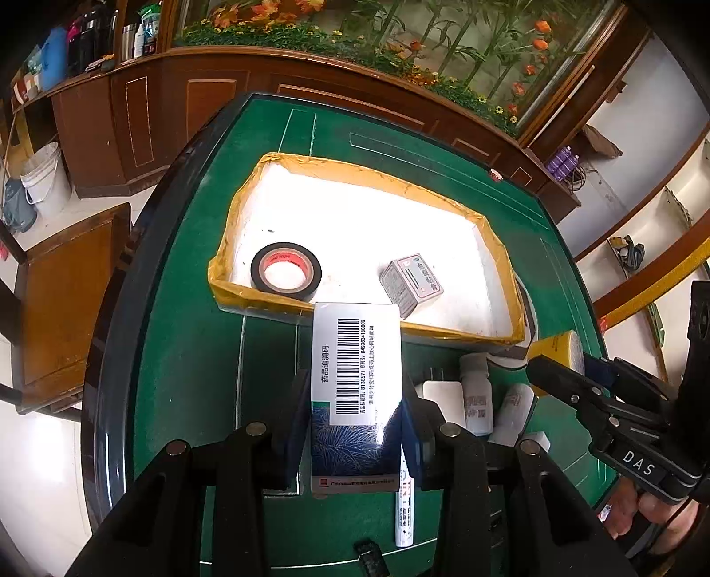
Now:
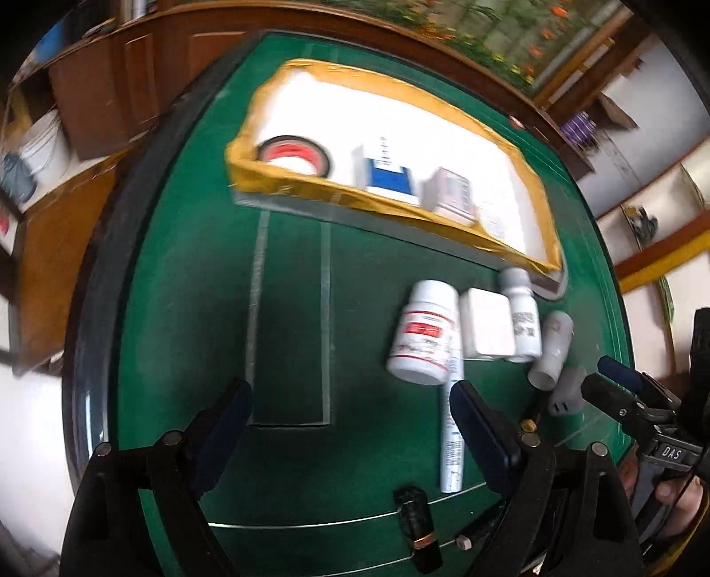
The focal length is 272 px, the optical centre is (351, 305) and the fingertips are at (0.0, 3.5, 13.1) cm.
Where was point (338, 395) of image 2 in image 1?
[308, 473]
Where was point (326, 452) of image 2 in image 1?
[297, 514]
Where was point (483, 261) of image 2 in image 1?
[446, 344]
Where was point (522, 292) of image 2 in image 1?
[477, 376]
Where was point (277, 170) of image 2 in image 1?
[248, 292]
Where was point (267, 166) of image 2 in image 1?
[240, 287]
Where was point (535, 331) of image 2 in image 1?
[487, 412]
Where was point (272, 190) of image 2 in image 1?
[246, 305]
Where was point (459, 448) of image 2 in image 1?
[409, 513]
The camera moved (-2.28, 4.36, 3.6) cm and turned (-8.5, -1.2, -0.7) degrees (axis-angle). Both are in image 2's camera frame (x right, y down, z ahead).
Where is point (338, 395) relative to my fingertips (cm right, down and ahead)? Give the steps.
Match in image 1: (308, 473)
Lens distortion: too large to triangulate
Estimated depth ≈ 15.5 cm
Right of the camera ≈ -0.7 cm
Down from the camera ≈ 5.3 cm
Offset = (right, down, depth) − fingertips = (-0.7, 5.3, 15.5) − (0.0, 3.5, 13.1) = (-0.7, 1.8, 2.4) cm
If I closed now, would that point be between the fingertips? no
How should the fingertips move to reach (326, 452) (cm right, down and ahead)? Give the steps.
Match in image 1: (297, 514)
Lens distortion: too large to triangulate
Estimated depth ≈ 14.2 cm
Right of the camera ≈ -1.4 cm
Down from the camera ≈ 8.6 cm
Offset = (right, down, depth) − fingertips = (-1.4, 8.6, 14.2) − (0.0, 3.5, 13.1) = (-1.4, 5.1, 1.1) cm
If I closed now, would that point be between the fingertips? no
